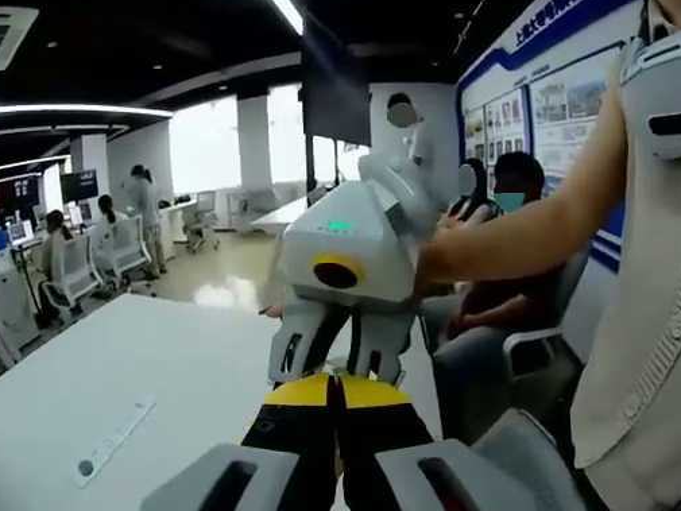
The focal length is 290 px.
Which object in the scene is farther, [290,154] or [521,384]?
[290,154]

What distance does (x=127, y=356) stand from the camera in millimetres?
596

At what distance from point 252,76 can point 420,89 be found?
283.2 centimetres

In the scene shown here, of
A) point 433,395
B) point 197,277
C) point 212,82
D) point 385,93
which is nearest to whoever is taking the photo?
point 433,395

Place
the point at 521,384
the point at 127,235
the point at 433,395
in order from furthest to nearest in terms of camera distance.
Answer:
1. the point at 127,235
2. the point at 521,384
3. the point at 433,395

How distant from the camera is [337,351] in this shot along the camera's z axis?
67.3 cm

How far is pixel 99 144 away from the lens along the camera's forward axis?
4.256 meters

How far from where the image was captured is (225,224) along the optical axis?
507.5 cm

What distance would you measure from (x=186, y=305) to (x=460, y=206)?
1.776m

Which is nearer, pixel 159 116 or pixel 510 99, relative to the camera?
pixel 510 99

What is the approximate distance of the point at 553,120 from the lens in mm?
1477

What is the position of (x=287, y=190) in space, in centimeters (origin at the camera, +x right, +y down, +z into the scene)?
(-91.7, -112.5, 484.2)

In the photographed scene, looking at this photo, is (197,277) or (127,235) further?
(197,277)

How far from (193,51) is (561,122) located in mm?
4120

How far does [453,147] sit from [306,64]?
439.5cm

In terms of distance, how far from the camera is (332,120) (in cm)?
75.5

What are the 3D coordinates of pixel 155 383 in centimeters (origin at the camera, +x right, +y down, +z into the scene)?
(-43.1, 30.9, 52.1)

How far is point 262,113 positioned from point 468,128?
3.566m

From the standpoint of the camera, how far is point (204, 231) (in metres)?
4.533

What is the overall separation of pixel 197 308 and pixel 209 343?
9.36 inches

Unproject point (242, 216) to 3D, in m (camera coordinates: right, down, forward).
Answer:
(-1.808, -0.708, 5.003)

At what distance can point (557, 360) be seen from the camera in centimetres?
92.4

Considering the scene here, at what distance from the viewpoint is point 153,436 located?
37.7 cm
